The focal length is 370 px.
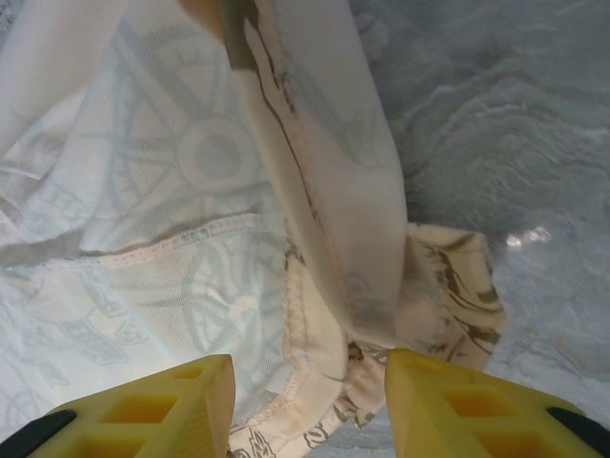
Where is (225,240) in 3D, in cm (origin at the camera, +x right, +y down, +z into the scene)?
(-2.7, 0.4, 12.2)

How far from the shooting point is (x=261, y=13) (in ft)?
0.290

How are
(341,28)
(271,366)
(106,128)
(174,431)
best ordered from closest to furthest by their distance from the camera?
(174,431)
(341,28)
(106,128)
(271,366)

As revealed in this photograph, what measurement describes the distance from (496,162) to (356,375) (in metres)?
0.078

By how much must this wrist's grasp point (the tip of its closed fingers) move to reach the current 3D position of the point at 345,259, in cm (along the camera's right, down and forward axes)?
(0.9, -2.7, 0.7)

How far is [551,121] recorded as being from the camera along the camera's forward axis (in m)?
0.091

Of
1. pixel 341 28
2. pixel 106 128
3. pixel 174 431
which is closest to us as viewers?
pixel 174 431

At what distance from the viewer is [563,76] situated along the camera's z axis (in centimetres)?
8.7

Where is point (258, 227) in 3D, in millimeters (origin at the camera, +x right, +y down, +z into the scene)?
(-15, -1, 121)

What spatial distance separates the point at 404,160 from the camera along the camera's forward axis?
108 mm

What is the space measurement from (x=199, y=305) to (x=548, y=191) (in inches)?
4.46

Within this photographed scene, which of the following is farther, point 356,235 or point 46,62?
point 46,62

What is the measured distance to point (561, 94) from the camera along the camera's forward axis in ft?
0.290

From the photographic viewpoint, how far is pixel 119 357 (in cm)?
17.4

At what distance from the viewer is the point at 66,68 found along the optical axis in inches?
4.84

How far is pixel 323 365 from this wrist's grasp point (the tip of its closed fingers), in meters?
0.028

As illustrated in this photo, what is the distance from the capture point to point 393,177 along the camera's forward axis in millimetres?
98

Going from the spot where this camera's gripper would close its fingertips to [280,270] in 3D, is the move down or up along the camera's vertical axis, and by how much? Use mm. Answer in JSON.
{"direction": "up", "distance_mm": 22}

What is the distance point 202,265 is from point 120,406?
6.0cm

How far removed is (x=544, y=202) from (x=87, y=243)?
5.70 inches

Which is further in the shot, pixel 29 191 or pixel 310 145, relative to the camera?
pixel 29 191

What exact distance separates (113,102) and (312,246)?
0.245ft

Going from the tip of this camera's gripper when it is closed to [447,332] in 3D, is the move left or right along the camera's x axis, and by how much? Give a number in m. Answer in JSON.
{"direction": "right", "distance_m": 0.041}

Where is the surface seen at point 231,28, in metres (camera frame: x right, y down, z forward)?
(-0.017, -0.045, 0.082)

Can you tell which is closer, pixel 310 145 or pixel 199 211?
pixel 310 145

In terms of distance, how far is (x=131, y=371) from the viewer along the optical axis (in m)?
0.179
